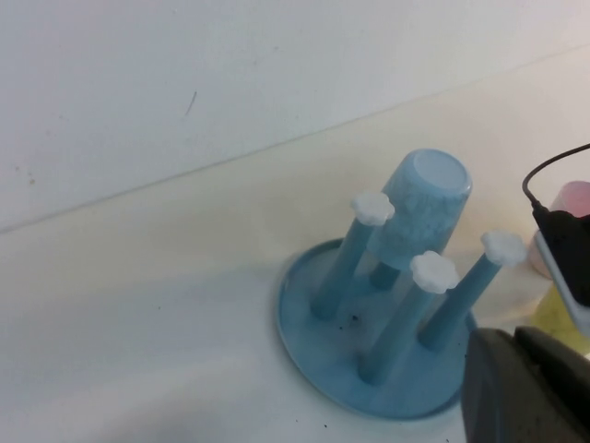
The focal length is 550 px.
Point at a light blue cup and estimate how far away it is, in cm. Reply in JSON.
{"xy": [429, 186], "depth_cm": 45.0}
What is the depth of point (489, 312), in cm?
55.7
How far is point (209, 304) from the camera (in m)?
0.507
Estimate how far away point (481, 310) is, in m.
0.556
